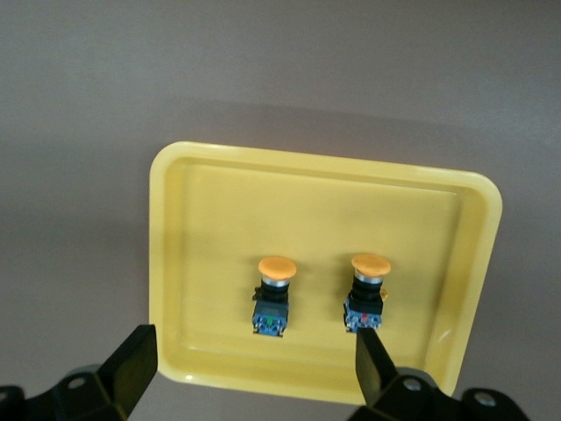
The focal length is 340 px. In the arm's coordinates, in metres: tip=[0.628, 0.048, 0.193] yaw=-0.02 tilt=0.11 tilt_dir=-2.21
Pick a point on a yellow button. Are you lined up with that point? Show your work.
Yellow button: pixel (277, 267)
Going straight down, the gripper lands at: (282, 230)
Error right in the image ≈ -0.004 m
Error up in the image ≈ -0.033 m
Image right, in the arm's axes = (cos(yaw), sin(yaw)) = (cos(-0.02), sin(-0.02)) = (1.000, -0.020)
Image up, in the arm's axes = (-sin(yaw), cos(yaw)) = (0.020, 1.000)
Move = error right × image right + error up × image up = -0.004 × (1.000, -0.020) + (-0.033) × (0.020, 1.000) = (-0.005, -0.033) m
Target = tip + move = (0.628, 0.048) + (-0.005, -0.033) = (0.623, 0.015) m
Distance to move = √((-0.005)² + (-0.033)²) = 0.033 m
Lined up (within 0.02 m)? 0.033 ≥ 0.02, so no
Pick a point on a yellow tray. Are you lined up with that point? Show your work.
Yellow tray: pixel (230, 206)
Going straight down, the gripper lands at: (282, 230)
Error right in the image ≈ -0.053 m
Error up in the image ≈ 0.026 m
Image right, in the arm's axes = (cos(yaw), sin(yaw)) = (cos(-0.02), sin(-0.02)) = (1.000, -0.020)
Image up, in the arm's axes = (-sin(yaw), cos(yaw)) = (0.020, 1.000)
Move = error right × image right + error up × image up = -0.053 × (1.000, -0.020) + 0.026 × (0.020, 1.000) = (-0.052, 0.027) m
Target = tip + move = (0.628, 0.048) + (-0.052, 0.027) = (0.576, 0.075) m
Distance to move = √((-0.052)² + 0.027²) = 0.059 m
Lined up (within 0.02 m)? 0.059 ≥ 0.02, so no
